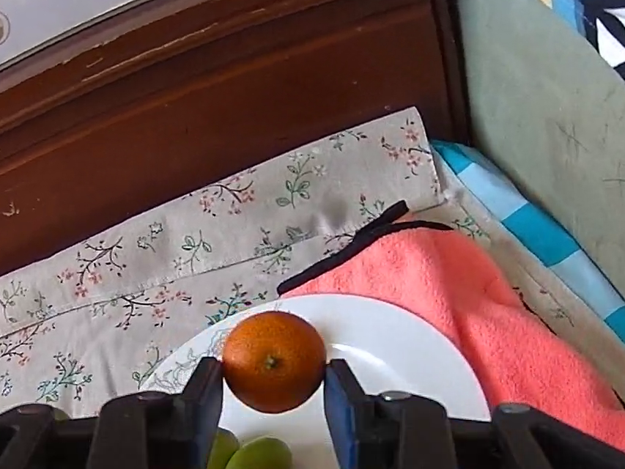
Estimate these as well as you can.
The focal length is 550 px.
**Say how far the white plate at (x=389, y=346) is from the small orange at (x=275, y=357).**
Approx. 154 mm

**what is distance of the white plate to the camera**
Approx. 276 mm

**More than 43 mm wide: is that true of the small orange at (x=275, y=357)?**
No

